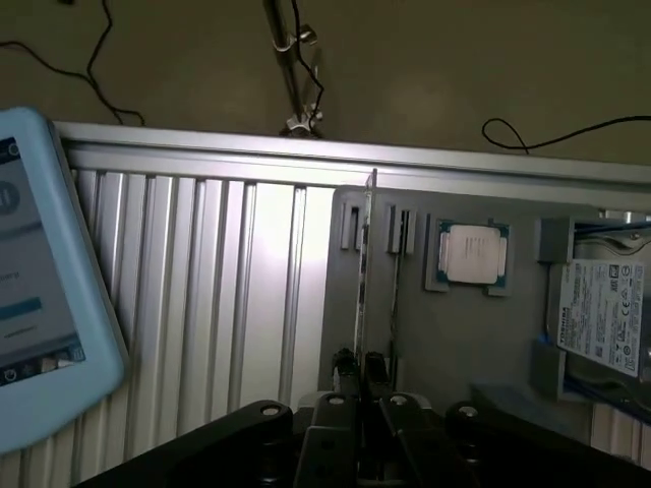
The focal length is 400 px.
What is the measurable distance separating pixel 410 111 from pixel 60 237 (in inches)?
42.04

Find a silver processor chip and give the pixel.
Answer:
(473, 253)

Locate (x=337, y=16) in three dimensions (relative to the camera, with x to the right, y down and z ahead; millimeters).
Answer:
(37, -687, 1176)

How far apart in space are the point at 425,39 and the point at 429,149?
3.420ft

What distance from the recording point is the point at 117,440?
31.0 cm

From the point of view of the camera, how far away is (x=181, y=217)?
0.313 metres

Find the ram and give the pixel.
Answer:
[363, 276]

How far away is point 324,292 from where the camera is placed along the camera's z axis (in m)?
0.306

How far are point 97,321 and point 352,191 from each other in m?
0.204

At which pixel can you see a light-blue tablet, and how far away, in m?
(41,286), 0.275 m

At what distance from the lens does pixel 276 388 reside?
1.021ft

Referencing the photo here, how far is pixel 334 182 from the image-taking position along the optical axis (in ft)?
1.023

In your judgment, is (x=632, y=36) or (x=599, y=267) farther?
(x=632, y=36)

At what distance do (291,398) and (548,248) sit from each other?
0.731 feet

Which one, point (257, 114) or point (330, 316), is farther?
point (257, 114)

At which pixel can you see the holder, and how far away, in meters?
(437, 337), 0.302 meters

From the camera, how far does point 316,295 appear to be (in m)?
0.310

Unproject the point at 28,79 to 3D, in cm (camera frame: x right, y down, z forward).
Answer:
(-87.9, -50.2, 117.6)

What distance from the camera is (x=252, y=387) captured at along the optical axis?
1.022 ft

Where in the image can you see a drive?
[600, 316]

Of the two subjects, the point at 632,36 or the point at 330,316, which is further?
the point at 632,36

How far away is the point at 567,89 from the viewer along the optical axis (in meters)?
1.172
